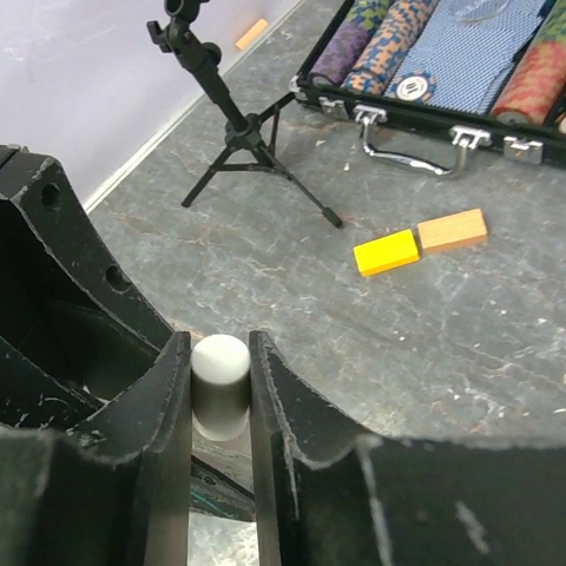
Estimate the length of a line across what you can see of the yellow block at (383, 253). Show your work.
Physical span ≈ 5.2 cm
Endpoints: (356, 263), (416, 243)
Apparent span = √((416 - 356)² + (263 - 243)²) = 63 px
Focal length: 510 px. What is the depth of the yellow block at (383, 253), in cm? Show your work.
Depth = focal length · physical span / apparent span = 510 · 5.2 / 63 = 42.1 cm
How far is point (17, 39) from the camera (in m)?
0.560
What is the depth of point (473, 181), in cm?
44.0
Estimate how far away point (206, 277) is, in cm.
52.8
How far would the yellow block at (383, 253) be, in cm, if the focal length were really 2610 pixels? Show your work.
Depth = focal length · physical span / apparent span = 2610 · 5.2 / 63 = 215.4 cm
